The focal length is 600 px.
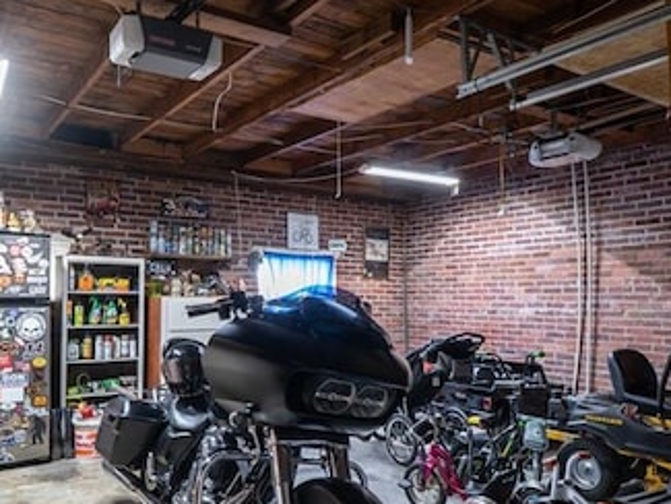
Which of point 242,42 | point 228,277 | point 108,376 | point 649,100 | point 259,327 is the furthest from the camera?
point 228,277

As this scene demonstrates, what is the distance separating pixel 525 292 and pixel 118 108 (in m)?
4.27

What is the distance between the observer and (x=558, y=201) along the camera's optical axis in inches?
240

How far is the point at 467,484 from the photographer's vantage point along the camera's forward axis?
12.8 feet

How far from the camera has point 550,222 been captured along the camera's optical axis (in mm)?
6124

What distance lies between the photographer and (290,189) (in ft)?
22.7

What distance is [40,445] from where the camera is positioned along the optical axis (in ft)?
15.0

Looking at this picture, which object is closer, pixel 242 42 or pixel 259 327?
pixel 259 327

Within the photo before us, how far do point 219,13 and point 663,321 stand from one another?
14.3ft

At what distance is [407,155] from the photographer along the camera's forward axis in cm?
627

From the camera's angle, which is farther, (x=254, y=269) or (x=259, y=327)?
(x=254, y=269)

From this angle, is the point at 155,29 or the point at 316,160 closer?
the point at 155,29

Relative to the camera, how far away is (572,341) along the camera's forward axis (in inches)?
230

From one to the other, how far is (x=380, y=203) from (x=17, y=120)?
13.8ft

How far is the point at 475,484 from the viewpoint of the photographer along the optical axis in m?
3.82

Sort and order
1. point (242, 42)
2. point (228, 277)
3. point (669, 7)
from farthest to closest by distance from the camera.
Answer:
point (228, 277) > point (242, 42) > point (669, 7)

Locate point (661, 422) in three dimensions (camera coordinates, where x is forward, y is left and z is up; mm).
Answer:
(3688, -1961, -1047)

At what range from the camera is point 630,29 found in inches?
107

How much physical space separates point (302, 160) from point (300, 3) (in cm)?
353

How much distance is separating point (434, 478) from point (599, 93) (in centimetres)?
297

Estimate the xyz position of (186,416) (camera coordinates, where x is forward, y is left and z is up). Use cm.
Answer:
(297, 77, -85)

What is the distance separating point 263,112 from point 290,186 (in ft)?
7.82

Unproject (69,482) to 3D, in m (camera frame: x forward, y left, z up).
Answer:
(4.09, 1.94, -1.67)
